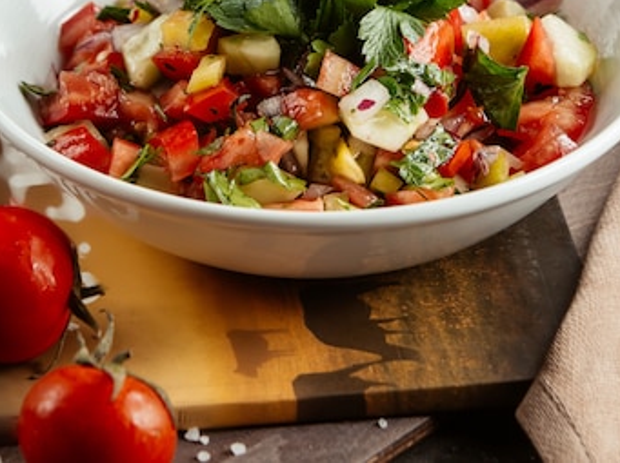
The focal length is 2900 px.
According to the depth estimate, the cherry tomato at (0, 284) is 0.768 metres from the camera.
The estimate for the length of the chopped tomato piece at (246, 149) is 0.024 metres.
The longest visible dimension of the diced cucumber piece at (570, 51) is 0.022 metres.
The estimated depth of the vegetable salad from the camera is 0.812 metres.
